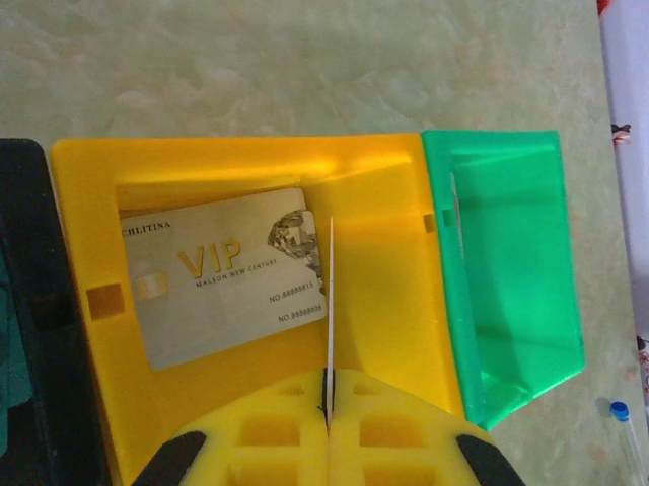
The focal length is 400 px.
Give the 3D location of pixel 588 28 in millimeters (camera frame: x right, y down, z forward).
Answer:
(312, -253, 466)

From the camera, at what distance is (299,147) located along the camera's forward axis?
11.8 cm

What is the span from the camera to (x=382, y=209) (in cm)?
16.1

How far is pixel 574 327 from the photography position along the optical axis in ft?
0.76

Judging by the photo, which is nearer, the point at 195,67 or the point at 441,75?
the point at 195,67

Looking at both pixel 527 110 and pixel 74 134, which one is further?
pixel 527 110

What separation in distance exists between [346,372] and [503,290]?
0.657 ft

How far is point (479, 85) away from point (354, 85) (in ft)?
0.46

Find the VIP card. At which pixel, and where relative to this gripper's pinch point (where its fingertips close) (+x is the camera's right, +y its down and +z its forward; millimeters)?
(218, 274), offset (-46, -16, 72)

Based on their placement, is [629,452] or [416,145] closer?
[416,145]

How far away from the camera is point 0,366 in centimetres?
12.1

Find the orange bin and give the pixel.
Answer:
[390, 305]

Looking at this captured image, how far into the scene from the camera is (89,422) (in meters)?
0.08

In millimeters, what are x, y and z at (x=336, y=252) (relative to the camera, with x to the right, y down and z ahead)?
(6, 5, 189)

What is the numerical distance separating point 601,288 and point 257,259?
45.8cm

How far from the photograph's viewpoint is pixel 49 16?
0.15 m

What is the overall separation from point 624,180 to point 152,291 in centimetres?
63.9

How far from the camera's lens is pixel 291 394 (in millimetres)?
77

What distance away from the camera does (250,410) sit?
71mm
